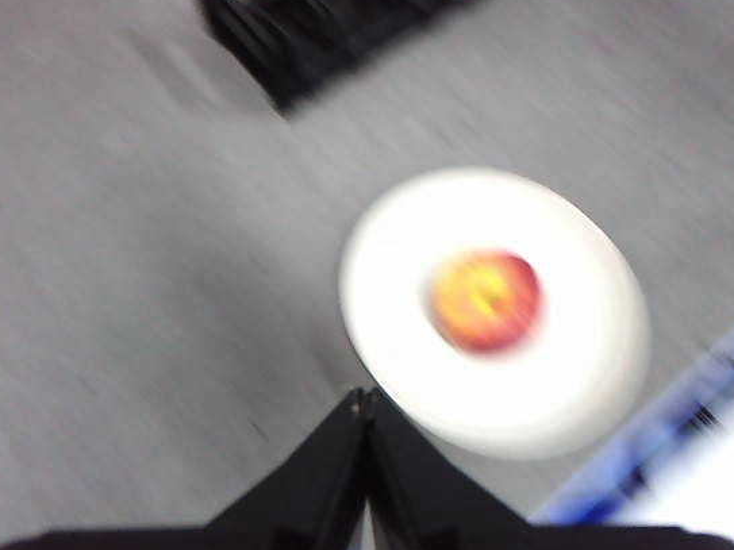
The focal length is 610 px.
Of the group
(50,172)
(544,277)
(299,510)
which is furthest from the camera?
(50,172)

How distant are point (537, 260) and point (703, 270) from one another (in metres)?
0.121

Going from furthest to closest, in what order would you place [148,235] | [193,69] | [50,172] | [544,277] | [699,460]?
[193,69]
[50,172]
[148,235]
[544,277]
[699,460]

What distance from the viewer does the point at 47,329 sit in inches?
17.50

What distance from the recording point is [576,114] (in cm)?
52.4

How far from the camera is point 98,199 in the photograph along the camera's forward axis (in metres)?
0.497

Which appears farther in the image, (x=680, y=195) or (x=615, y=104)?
(x=615, y=104)

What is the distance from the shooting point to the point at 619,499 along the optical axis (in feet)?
1.258

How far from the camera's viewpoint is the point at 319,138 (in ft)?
1.699

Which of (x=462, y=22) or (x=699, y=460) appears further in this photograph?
(x=462, y=22)

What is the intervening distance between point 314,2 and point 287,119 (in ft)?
0.310

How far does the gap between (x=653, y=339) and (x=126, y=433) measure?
366 millimetres

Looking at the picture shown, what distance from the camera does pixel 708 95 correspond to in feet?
1.734

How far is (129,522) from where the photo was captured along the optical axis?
0.384m

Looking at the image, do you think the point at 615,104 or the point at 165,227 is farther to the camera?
the point at 615,104

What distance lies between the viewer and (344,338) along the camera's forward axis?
0.437m

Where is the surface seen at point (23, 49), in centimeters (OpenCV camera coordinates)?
(-31.9, -21.0, 57.6)

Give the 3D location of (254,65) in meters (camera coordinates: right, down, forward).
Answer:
(-0.096, -0.179, 0.528)

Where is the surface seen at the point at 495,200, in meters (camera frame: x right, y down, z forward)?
(0.099, -0.058, 0.476)

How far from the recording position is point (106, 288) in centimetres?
45.9

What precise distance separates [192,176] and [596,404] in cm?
35.2

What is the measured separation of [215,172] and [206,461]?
0.233m

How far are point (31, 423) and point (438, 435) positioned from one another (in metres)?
0.273
